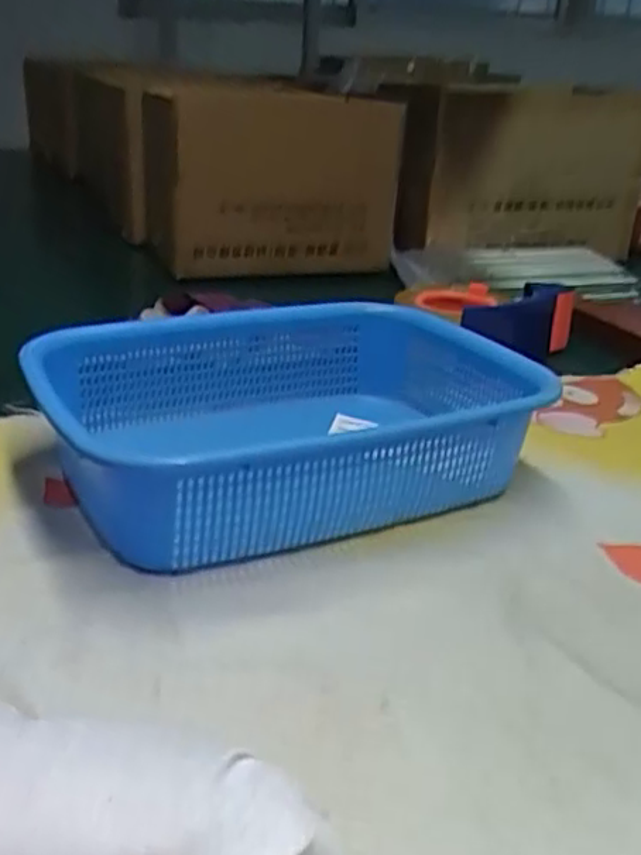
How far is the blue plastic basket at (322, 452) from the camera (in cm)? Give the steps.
Edge pixels: (58, 446), (559, 394)
True size ≈ 30.7 cm
Apparent size = sqrt((559 - 58)^2 + (446 - 394)^2) = 504 px
Focal length ≈ 830 px
Depth = focal length * true size / apparent size = 830 * 30.7 / 504 = 50.6 cm
